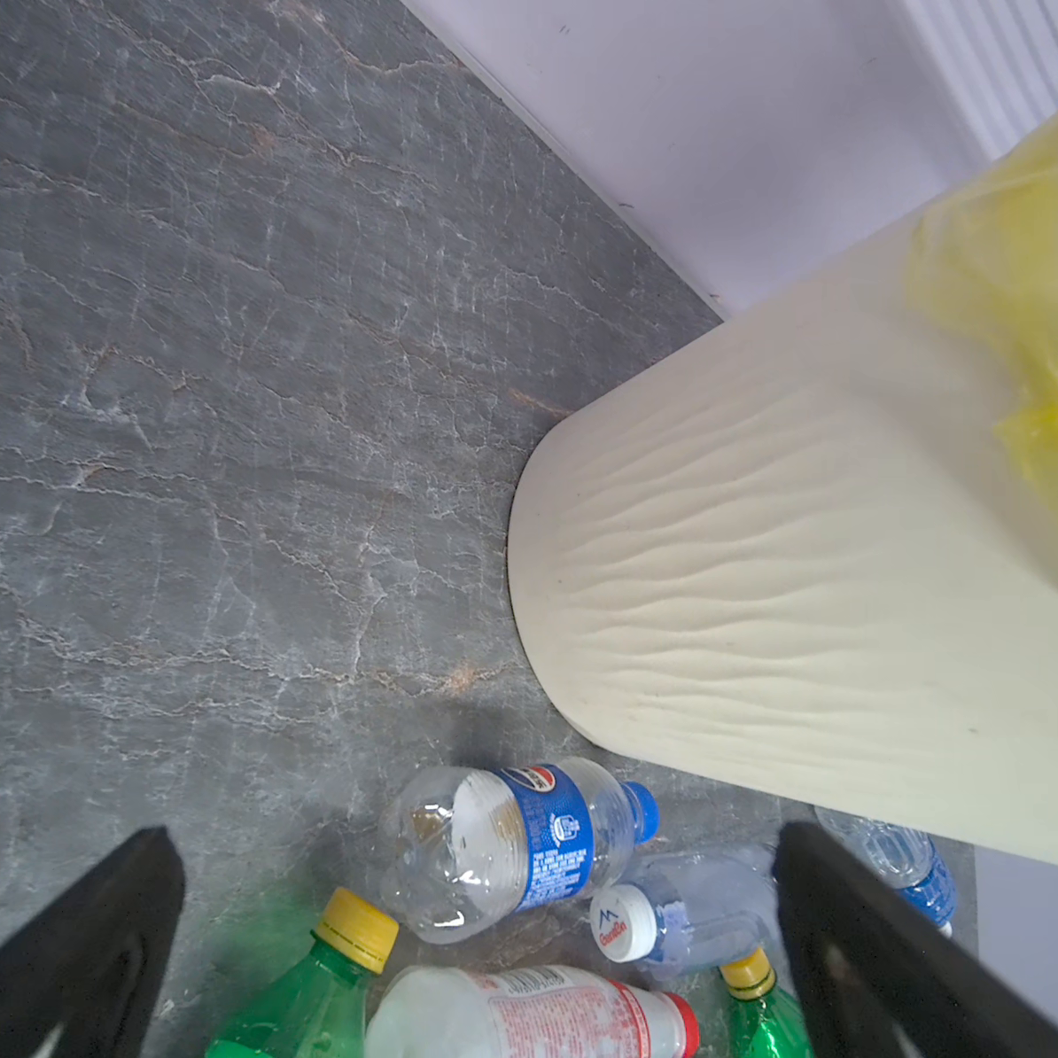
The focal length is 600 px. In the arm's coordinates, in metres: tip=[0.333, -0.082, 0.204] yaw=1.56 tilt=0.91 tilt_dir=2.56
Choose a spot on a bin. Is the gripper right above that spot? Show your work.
Bin: pixel (845, 570)
Where the gripper would land: (191, 762)
Error right in the image ≈ 0.146 m
Error up in the image ≈ 0.060 m
Image right, in the arm's axes = (cos(yaw), sin(yaw)) = (cos(1.56), sin(1.56)) = (0.011, 1.000)
Image up, in the arm's axes = (-sin(yaw), cos(yaw)) = (-1.000, 0.011)
Move = error right * image right + error up * image up = 0.146 * (0.011, 1.000) + 0.060 * (-1.000, 0.011) = (-0.058, 0.147) m
Target = tip + move = (0.333, -0.082) + (-0.058, 0.147) = (0.275, 0.065) m
Length of the move = sqrt((-0.058)^2 + 0.147^2) = 0.158 m
Lined up (within 0.02 m)? 0.158 >= 0.02, so no
